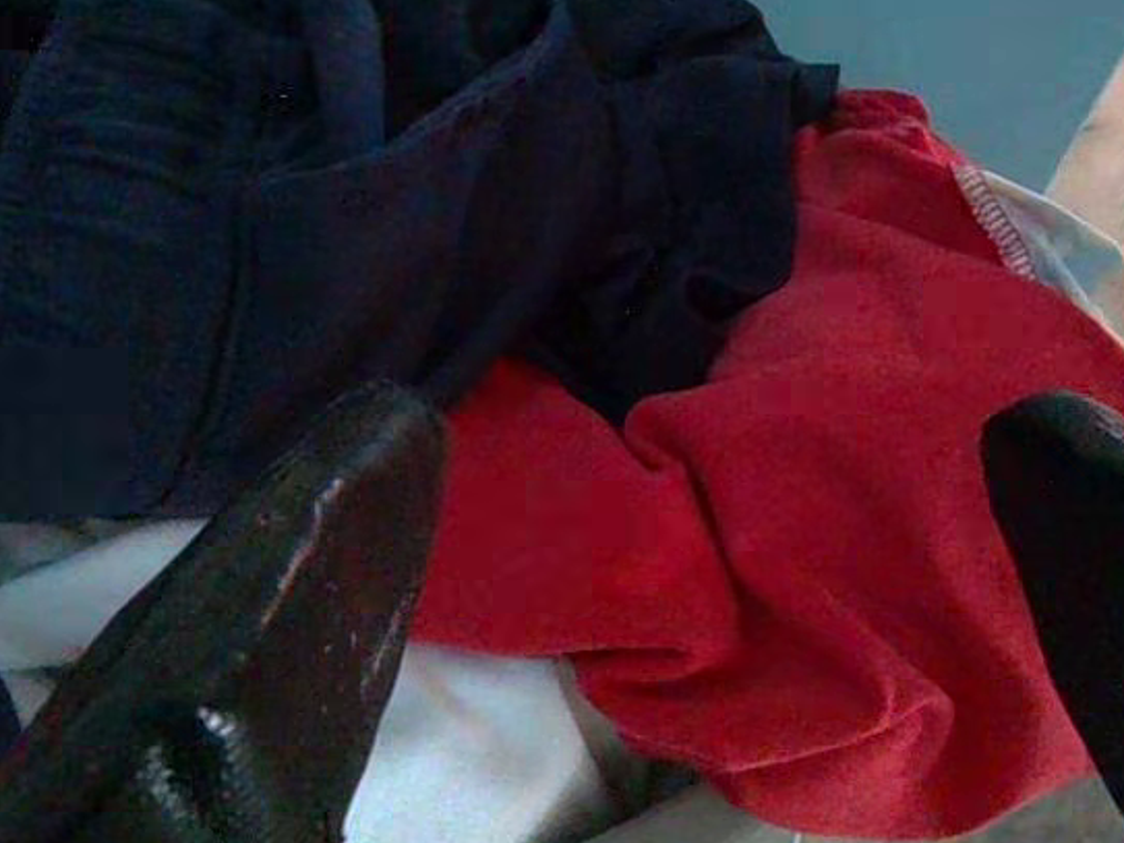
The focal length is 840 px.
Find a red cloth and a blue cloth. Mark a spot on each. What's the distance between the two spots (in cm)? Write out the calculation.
Red cloth: at (766, 568), depth ≈ 14.8 cm
Blue cloth: at (338, 154), depth ≈ 16.0 cm
Gap across the image ≈ 11.1 cm
Depth gap = 16.0 − 14.8 = 1.2 cm
Distance = √(gap across the image² + depth gap²) = √(11.1² + 1.2²) = 11.2 cm
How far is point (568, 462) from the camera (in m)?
0.17
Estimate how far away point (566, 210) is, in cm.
18.4
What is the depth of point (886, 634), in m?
0.14
